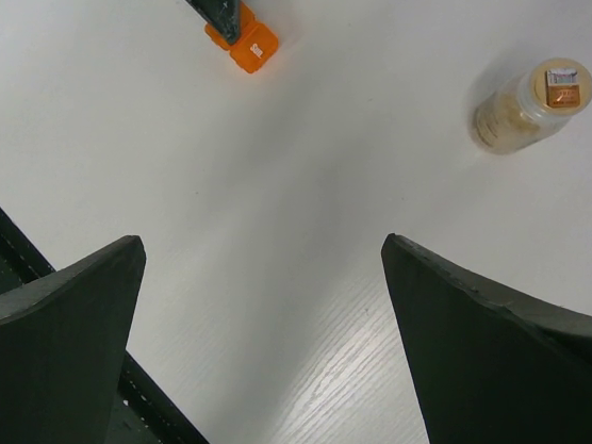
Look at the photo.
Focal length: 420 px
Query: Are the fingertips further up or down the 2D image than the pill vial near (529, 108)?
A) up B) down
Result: B)
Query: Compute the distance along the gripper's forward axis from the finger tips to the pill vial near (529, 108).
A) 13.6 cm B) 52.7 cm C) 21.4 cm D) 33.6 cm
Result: A)
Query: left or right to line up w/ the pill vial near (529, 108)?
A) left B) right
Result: B)
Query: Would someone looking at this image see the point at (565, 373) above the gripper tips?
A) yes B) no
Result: B)
